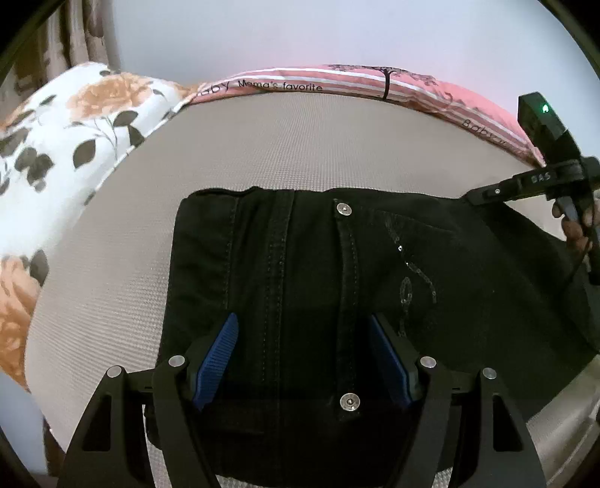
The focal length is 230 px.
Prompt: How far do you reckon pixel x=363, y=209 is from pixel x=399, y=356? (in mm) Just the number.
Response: 100

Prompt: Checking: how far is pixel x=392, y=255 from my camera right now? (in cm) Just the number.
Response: 13.7

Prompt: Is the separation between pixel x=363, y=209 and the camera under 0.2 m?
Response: Yes

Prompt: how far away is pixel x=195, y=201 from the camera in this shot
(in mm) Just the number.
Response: 147

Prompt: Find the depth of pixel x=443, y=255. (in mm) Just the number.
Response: 141

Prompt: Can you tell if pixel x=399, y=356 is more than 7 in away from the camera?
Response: No

